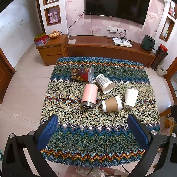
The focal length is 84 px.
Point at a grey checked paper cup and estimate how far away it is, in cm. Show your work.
Location: (104, 83)
Edge pixels: (96, 76), (111, 90)
Apparent span = sqrt((111 - 96)^2 + (90 - 76)^2) = 21 px
Actual span: about 10.3 cm
Distance from the camera = focal length * actual span / apparent span = 84 * 10.3 / 21 = 41.2 cm
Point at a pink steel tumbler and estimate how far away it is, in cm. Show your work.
Location: (89, 96)
Edge pixels: (86, 109), (91, 84)
Apparent span = sqrt((91 - 86)^2 + (109 - 84)^2) = 25 px
Actual span: about 11.6 cm
Distance from the camera = focal length * actual span / apparent span = 84 * 11.6 / 25 = 39.0 cm
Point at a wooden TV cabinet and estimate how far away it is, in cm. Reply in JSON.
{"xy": [105, 49], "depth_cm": 125.5}
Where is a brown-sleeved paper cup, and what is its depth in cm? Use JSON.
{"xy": [111, 104], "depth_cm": 34.8}
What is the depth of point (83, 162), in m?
0.27
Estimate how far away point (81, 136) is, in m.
0.33
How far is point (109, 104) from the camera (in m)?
0.35
